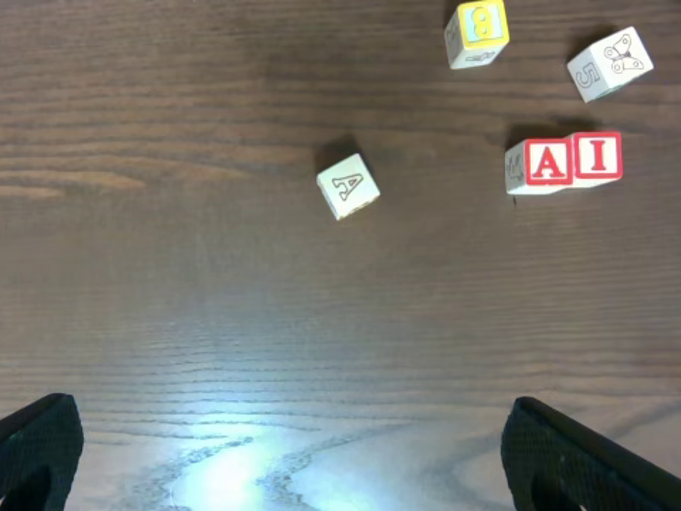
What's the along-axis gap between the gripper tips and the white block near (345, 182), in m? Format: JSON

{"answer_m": 0.211}

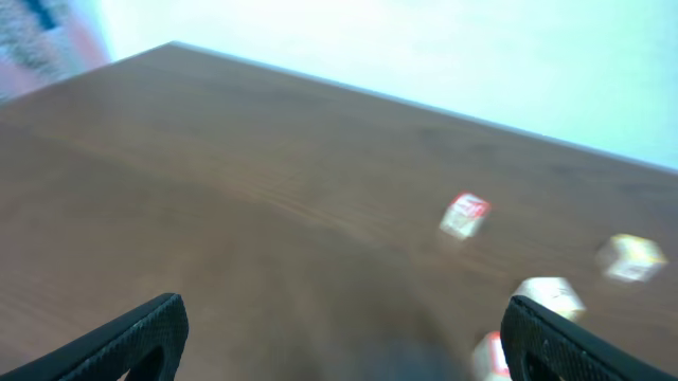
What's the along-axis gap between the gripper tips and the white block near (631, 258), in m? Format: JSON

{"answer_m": 0.194}

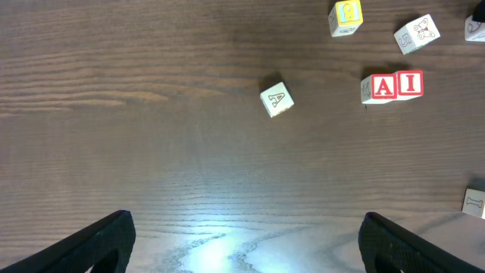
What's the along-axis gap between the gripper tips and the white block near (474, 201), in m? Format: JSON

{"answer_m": 0.157}

